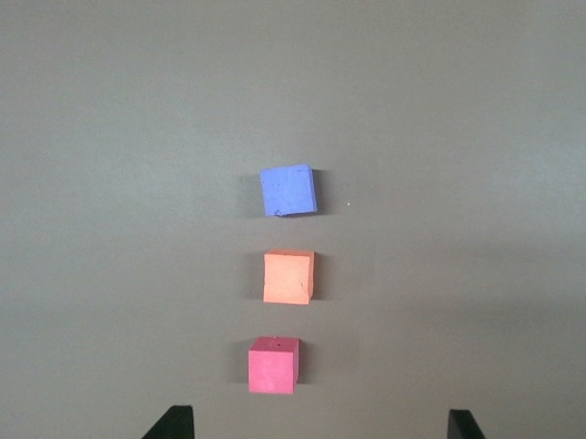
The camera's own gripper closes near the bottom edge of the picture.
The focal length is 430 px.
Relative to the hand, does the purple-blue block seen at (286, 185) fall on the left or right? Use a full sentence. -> Aligning the TCP with the purple-blue block seen at (286, 185) requires a shift to the left.
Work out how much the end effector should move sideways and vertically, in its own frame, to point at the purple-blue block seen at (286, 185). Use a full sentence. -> To center the purple-blue block seen at (286, 185) on the tool axis, the gripper moves 7 centimeters left and 14 centimeters up.
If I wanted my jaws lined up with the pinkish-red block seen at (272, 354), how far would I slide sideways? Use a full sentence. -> The TCP must translate sideways to align with the pinkish-red block seen at (272, 354), by 9 centimeters left.
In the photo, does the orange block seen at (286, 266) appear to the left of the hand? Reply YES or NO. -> YES.
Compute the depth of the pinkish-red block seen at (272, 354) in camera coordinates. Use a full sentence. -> The pinkish-red block seen at (272, 354) appears at a camera distance of 57 centimeters.
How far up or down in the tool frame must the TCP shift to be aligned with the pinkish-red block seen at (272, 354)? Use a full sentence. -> The up/down move of the end effector in its own frame that lines it up with the pinkish-red block seen at (272, 354) is 8 centimeters down.
